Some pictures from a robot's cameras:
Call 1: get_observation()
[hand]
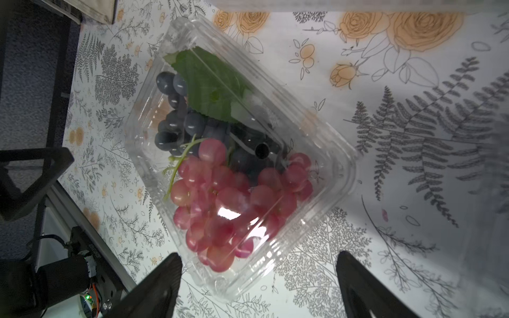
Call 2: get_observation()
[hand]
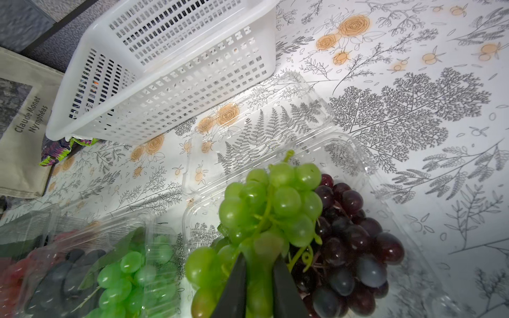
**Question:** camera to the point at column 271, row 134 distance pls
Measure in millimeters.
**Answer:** Approximately 236 millimetres.

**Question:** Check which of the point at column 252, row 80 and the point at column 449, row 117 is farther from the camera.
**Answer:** The point at column 252, row 80.

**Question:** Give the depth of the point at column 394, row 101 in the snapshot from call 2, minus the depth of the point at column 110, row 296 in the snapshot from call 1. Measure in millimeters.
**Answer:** -103 millimetres.

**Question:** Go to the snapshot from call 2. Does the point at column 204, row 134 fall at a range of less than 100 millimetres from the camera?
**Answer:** No.

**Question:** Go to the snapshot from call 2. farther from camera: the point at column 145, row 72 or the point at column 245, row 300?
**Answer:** The point at column 145, row 72.

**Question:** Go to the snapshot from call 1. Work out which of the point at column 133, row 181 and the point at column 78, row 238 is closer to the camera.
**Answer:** The point at column 133, row 181.

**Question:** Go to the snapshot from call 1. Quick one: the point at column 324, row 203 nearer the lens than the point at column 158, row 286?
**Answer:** No.

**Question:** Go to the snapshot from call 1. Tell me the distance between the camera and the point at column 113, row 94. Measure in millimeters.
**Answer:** Approximately 325 millimetres.

